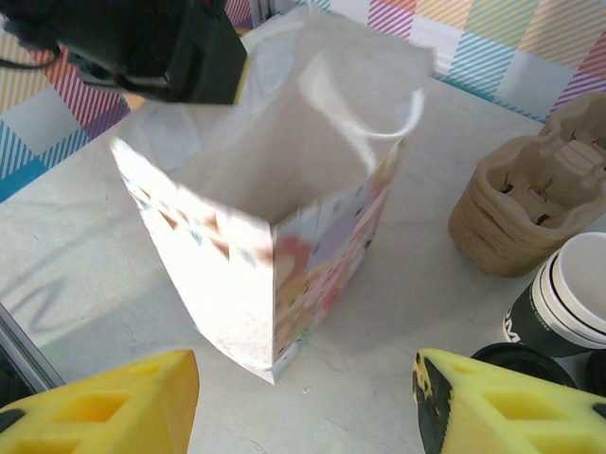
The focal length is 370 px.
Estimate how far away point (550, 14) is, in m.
0.50
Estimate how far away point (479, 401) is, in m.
0.06
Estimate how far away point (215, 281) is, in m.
0.24
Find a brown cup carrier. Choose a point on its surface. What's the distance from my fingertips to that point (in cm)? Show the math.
Where the fingertips would meet: pixel (304, 368), depth: about 9.3 cm
Brown cup carrier: pixel (537, 189), depth: about 39.2 cm
Forward = object depth - fingertip depth = 39.2 - 9.3 = 29.9 cm
Right of the fingertips: about 25.2 cm
Down from the fingertips: about -7.6 cm
Straight-line distance = sqrt(forward^2 + right^2 + down^2) = sqrt(29.9^2 + 25.2^2 + (-7.6)^2) = 39.8 cm
